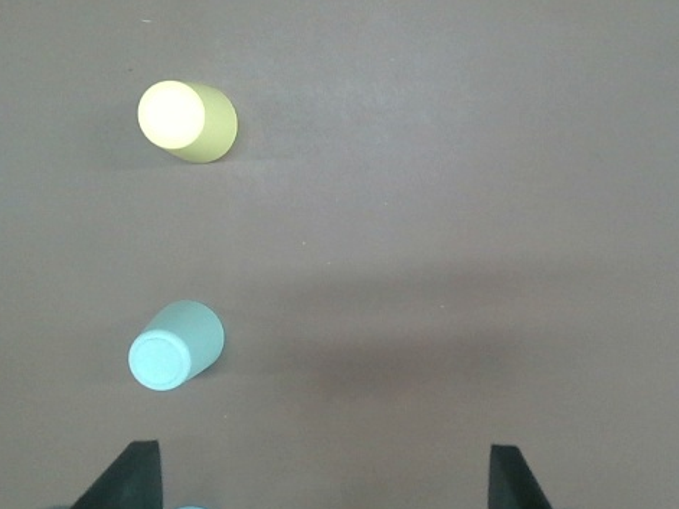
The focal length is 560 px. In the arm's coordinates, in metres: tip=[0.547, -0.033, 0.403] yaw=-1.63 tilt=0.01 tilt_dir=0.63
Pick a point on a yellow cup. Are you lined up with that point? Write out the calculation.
Yellow cup: at (186, 118)
Going straight down, the gripper lands at: (357, 271)
Gap right in the picture ≈ -0.138 m
Gap up in the picture ≈ 0.142 m
Picture right, in the arm's axes = (cos(yaw), sin(yaw)) = (cos(-1.63), sin(-1.63)) = (-0.059, -0.998)
Picture up, in the arm's axes = (-sin(yaw), cos(yaw)) = (0.998, -0.059)
Move = gap right * picture right + gap up * picture up = -0.138 * (-0.059, -0.998) + 0.142 * (0.998, -0.059) = (0.150, 0.129) m
Goal = tip + move = (0.547, -0.033) + (0.150, 0.129) = (0.697, 0.096) m
Distance to move = sqrt(0.150^2 + 0.129^2) = 0.198 m
Lined up (within 0.02 m)? 0.198 >= 0.02, so no
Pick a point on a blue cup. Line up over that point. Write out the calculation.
Blue cup: at (180, 342)
Going straight down, the gripper lands at: (357, 271)
Gap right in the picture ≈ -0.156 m
Gap up in the picture ≈ -0.050 m
Picture right, in the arm's axes = (cos(yaw), sin(yaw)) = (cos(-1.63), sin(-1.63)) = (-0.059, -0.998)
Picture up, in the arm's axes = (-sin(yaw), cos(yaw)) = (0.998, -0.059)
Move = gap right * picture right + gap up * picture up = -0.156 * (-0.059, -0.998) + (-0.050) * (0.998, -0.059) = (-0.041, 0.159) m
Goal = tip + move = (0.547, -0.033) + (-0.041, 0.159) = (0.506, 0.126) m
Distance to move = sqrt((-0.041)^2 + 0.159^2) = 0.164 m
Lined up before moving (within 0.02 m)? 0.164 >= 0.02, so no
